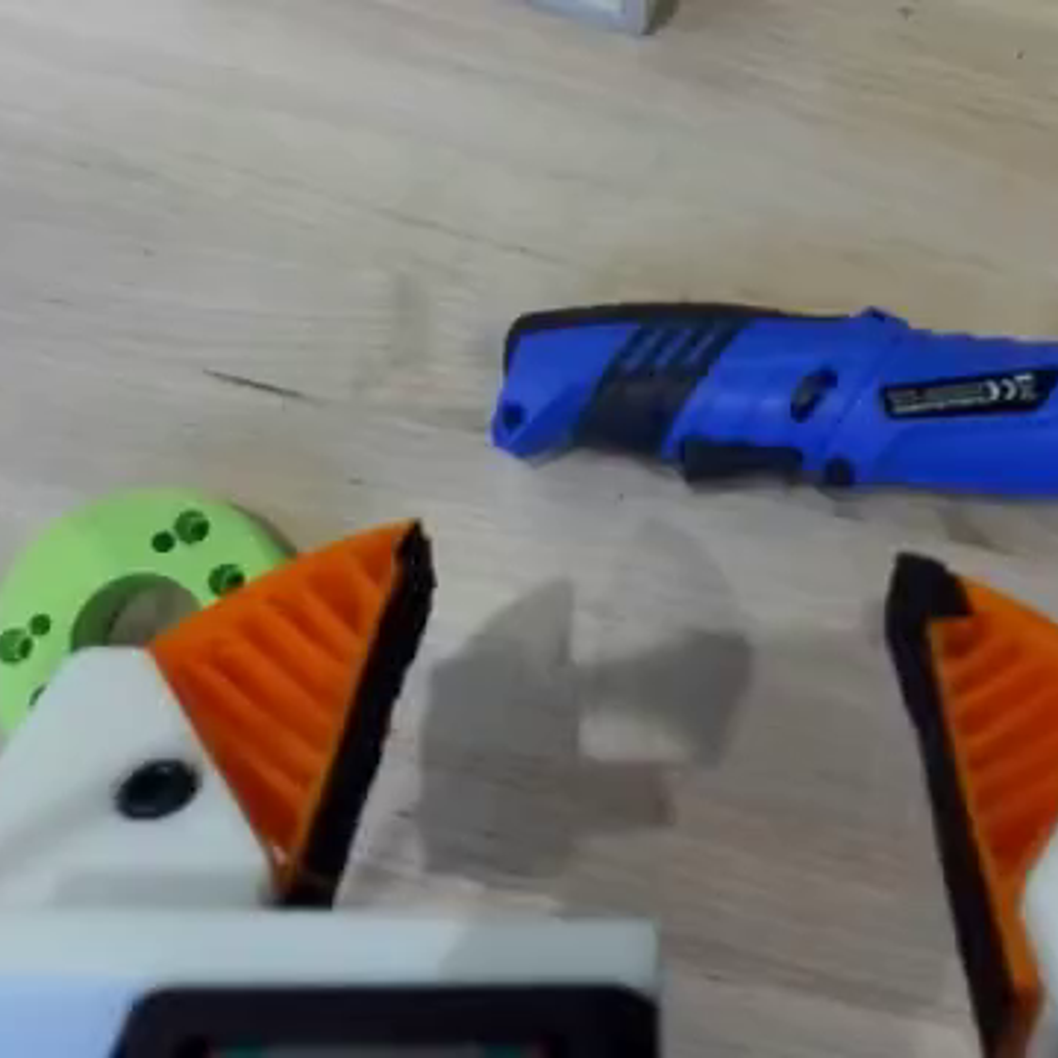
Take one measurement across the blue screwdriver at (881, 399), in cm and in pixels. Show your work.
Physical size ~ 4.9 cm
Edges: (877, 486), (886, 313)
Apparent size = sqrt((886 - 877)**2 + (486 - 313)**2) = 173 px
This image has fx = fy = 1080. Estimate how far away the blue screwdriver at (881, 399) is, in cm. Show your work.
Depth = focal length * physical size / apparent size = 1080 * 4.9 / 173 = 30.6 cm
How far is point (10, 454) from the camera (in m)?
0.331
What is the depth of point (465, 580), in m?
0.325
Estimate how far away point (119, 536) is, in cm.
30.6
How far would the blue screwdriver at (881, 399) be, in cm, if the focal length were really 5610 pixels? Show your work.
Depth = focal length * physical size / apparent size = 5610 * 4.9 / 173 = 158.9 cm
